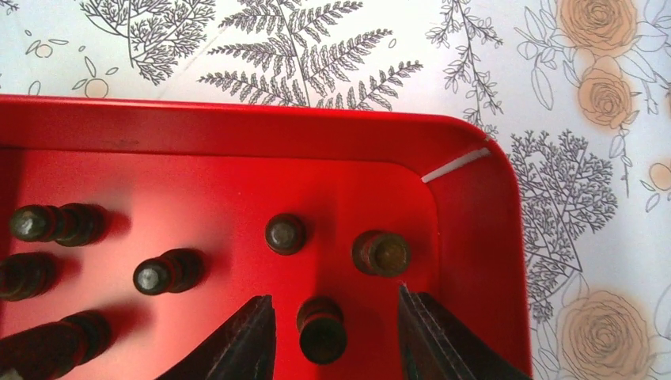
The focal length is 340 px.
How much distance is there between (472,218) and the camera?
0.103m

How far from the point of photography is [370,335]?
0.422ft

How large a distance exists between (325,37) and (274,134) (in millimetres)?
70

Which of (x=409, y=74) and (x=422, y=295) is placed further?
(x=409, y=74)

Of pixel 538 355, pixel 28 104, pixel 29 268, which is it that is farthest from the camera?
pixel 538 355

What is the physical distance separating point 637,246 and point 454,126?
0.412ft

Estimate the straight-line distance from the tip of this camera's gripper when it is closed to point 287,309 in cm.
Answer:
3.9

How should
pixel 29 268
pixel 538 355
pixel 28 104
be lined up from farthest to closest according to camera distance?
pixel 538 355 → pixel 29 268 → pixel 28 104

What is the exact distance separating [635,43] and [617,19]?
0.014 meters

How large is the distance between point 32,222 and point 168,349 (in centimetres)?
6.0

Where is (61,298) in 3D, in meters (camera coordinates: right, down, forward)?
(-0.099, 0.038, 0.120)

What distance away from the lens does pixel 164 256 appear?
110mm

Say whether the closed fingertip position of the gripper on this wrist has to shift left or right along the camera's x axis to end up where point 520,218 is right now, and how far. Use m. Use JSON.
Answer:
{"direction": "right", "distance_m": 0.042}

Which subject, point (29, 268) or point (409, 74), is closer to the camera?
point (29, 268)

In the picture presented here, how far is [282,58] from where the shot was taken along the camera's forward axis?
5.60 inches

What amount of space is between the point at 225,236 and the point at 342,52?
0.295 ft

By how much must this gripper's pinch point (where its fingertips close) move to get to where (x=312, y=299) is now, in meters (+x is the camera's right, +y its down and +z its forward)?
(-0.011, 0.006, 0.032)

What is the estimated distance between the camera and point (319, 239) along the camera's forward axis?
131mm

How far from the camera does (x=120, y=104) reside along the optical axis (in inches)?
2.99

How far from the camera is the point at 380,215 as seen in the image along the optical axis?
135 mm

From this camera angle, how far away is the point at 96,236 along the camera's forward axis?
123mm

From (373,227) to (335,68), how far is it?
69 millimetres

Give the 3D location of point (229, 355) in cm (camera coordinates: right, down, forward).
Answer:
(-2.0, 3.0, 6.2)

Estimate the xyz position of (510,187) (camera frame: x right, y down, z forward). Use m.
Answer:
(0.042, -0.001, 0.082)

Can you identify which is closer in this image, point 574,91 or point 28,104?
point 28,104

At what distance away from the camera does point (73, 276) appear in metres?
0.121

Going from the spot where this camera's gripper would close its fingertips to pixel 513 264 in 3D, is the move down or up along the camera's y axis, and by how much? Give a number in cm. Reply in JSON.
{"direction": "up", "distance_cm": 1.7}
